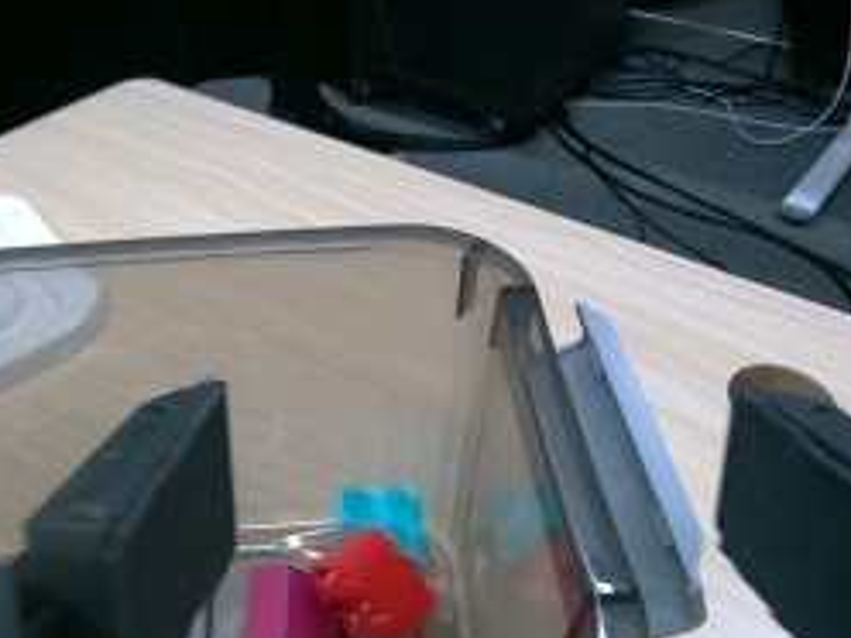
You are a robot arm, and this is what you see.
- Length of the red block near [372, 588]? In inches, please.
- close to 1.6in
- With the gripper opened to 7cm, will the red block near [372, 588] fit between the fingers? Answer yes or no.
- Yes.
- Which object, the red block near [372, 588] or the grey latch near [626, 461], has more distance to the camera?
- The red block is further away.
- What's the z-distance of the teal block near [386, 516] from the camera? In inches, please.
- 11.0in, roughly.
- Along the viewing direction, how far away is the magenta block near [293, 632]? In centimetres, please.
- Roughly 23.6cm.
